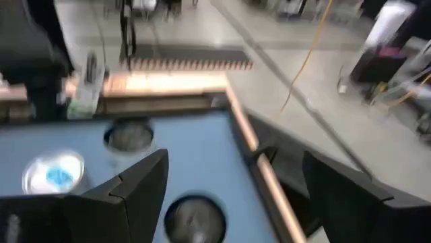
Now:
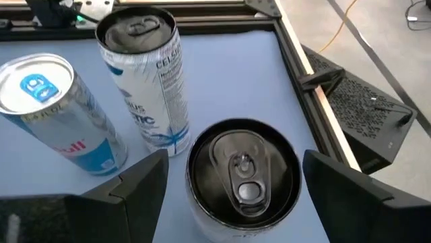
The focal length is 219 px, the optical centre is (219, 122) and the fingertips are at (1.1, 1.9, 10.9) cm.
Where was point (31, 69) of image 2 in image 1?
[53, 162]
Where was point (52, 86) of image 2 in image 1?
[68, 176]
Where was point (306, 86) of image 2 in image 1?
[252, 159]
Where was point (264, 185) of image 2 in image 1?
[206, 237]
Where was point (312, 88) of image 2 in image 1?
[256, 160]
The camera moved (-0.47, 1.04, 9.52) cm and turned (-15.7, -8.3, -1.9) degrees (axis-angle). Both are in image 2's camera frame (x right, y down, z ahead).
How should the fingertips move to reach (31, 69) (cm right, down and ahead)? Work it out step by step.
Match in image 1: (53, 162)
Lens distortion: small
Without the rotation = (53, 162) rotated by (15.7, 8.3, 1.9) degrees = (99, 96)
Shift in x = 99 - 31 = 68 px
Pixels from centre = 99 - 219 = -120 px
Depth = (focal length * move right - pixels from centre * move ahead) / shift = (219 * (-0.47) - (-120) * 9.52) / 68 = (-102.93 - (-1142.4)) / 68 = 1039.47 / 68 = 15.3 cm
Right of the camera ≈ -13.3 cm
Down from the camera ≈ -3.8 cm
Offset = (right, down, depth) - fingertips = (-13.3, -3.8, 15.3) - (1.1, 1.9, 10.9) = (-14.4, -5.7, 4.4) cm
Between the fingers? no
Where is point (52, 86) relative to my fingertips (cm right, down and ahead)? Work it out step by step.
Match in image 1: (68, 176)
Lens distortion: small
Without the rotation = (68, 176) rotated by (15.7, 8.3, 1.9) degrees = (113, 109)
Shift in x = 113 - 52 = 61 px
Pixels from centre = 113 - 219 = -106 px
Depth = (focal length * move right - pixels from centre * move ahead) / shift = (219 * (-0.47) - (-106) * 9.52) / 61 = (-102.93 - (-1009.12)) / 61 = 906.19 / 61 = 14.9 cm
Right of the camera = (x - centre x) * depth / focal length = (52 - 219) * 14.9 / 219 = -11.4 cm
Down from the camera = (y - centre y) * depth / focal length = (86 - 122) * 14.9 / 219 = -2.4 cm
Offset = (right, down, depth) - fingertips = (-11.4, -2.4, 14.9) - (1.1, 1.9, 10.9) = (-12.5, -4.3, 4.0) cm
Between the fingers? no
